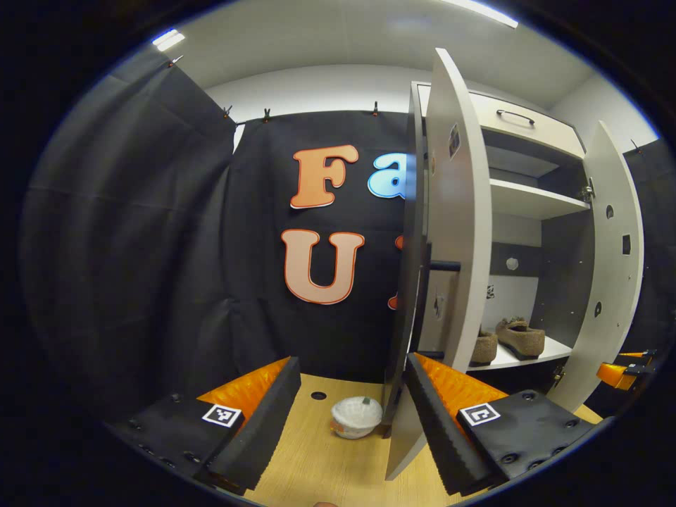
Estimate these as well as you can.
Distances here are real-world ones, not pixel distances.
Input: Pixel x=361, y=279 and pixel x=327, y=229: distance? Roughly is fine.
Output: 23 cm
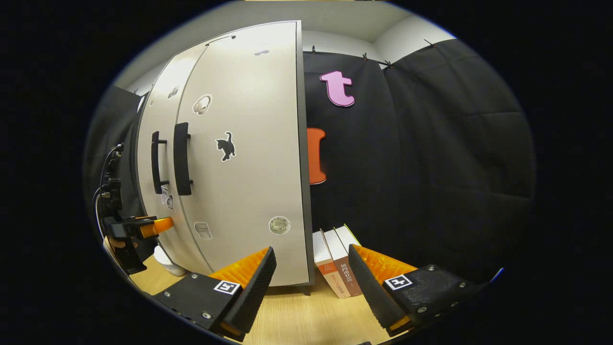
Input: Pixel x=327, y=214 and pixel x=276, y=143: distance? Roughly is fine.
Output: 63 cm
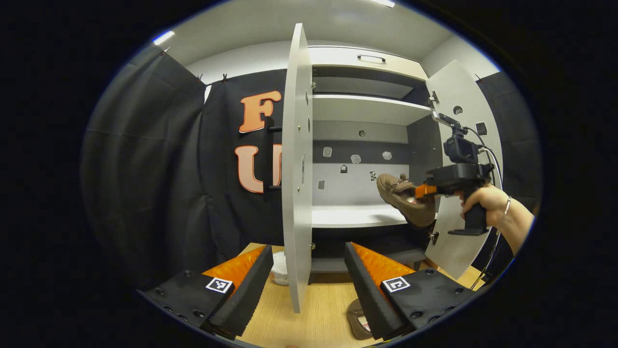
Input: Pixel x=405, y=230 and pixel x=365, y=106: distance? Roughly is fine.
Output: 68 cm
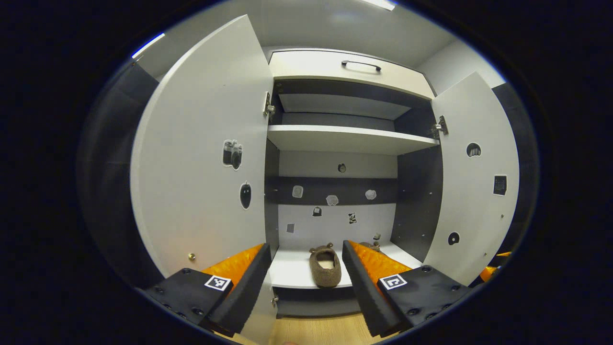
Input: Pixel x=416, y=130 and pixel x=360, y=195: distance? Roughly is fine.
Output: 37 cm
